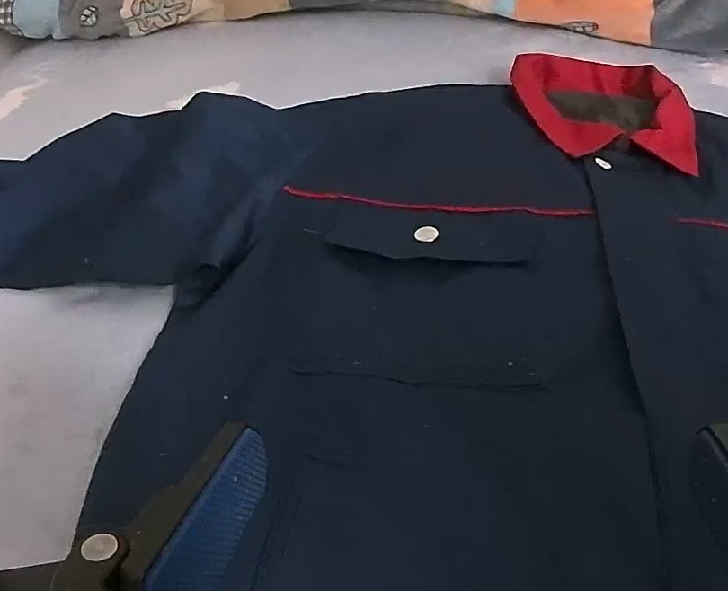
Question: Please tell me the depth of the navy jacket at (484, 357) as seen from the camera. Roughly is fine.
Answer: Looks like 28 cm.

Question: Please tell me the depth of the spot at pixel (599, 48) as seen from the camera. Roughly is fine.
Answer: Looks like 60 cm.

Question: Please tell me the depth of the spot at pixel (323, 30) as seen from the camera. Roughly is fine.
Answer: Looks like 67 cm.

